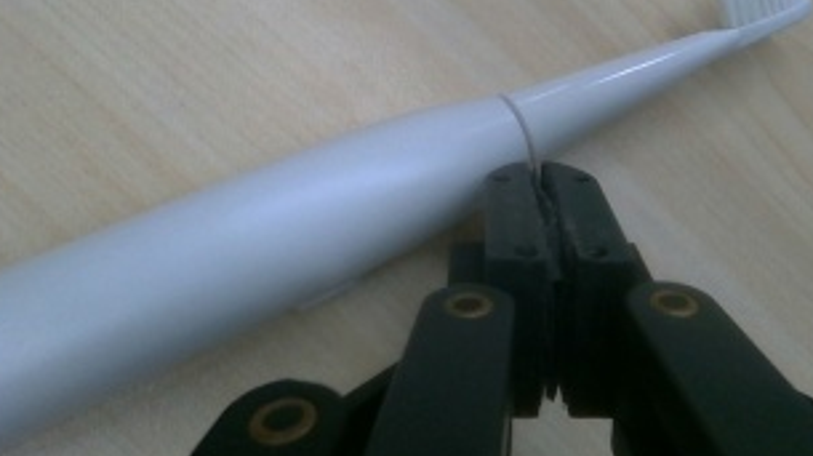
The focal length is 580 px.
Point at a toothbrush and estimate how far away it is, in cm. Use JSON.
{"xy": [321, 212], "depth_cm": 10.8}
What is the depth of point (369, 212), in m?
0.107
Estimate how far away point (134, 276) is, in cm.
9.8
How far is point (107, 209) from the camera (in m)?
0.111
